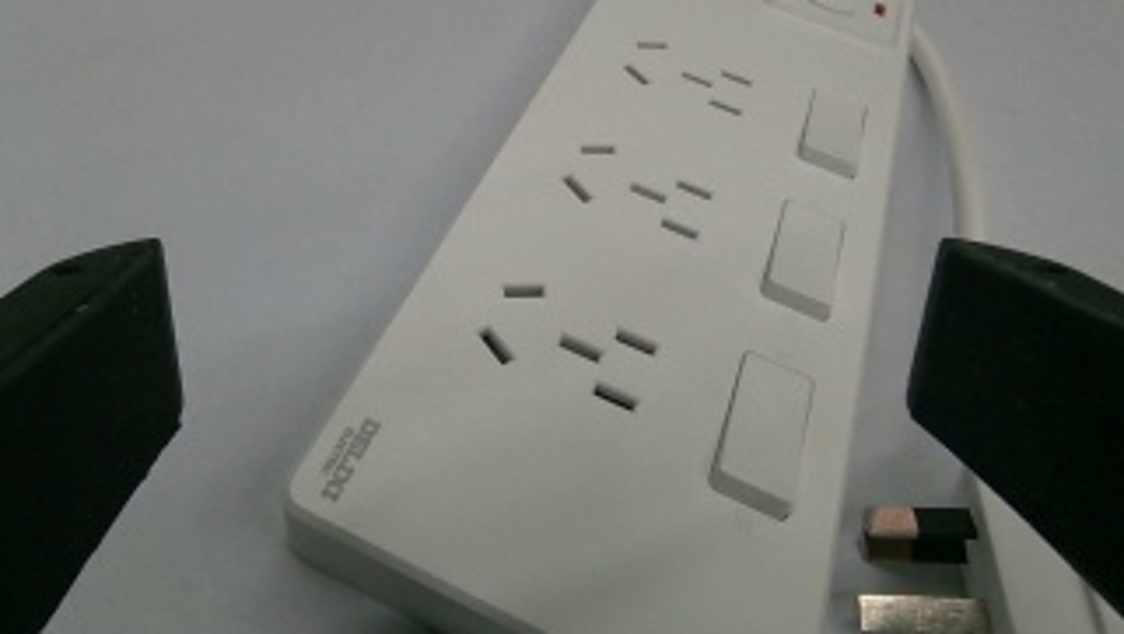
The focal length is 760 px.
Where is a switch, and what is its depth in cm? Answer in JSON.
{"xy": [758, 460], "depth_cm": 13.2}
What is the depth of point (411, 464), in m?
0.13
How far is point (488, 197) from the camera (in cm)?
16.3
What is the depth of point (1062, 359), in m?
0.07
